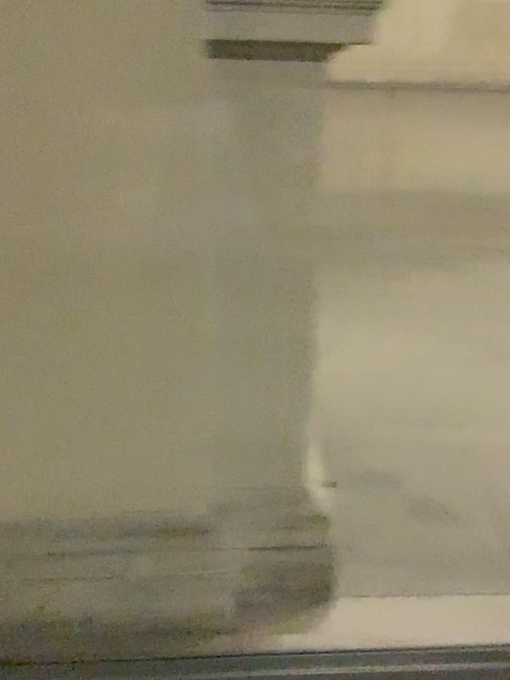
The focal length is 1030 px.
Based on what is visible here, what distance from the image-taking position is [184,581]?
2.24 meters

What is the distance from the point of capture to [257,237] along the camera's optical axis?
2.07m

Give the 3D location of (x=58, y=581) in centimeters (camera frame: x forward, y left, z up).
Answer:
(222, 42, -51)

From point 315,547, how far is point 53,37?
123 cm

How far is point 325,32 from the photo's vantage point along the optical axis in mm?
1881

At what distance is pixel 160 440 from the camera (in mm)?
2161

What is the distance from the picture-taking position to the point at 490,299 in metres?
4.21

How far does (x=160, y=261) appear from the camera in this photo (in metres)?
2.01

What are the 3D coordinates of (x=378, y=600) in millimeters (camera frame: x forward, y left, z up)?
(2345, -284, -600)

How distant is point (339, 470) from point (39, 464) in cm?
104

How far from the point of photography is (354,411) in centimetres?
325

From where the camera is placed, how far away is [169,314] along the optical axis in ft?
6.75

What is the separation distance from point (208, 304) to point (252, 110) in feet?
1.28

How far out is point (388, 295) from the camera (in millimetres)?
4226

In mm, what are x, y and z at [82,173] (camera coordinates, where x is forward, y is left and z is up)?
(1927, 317, 306)
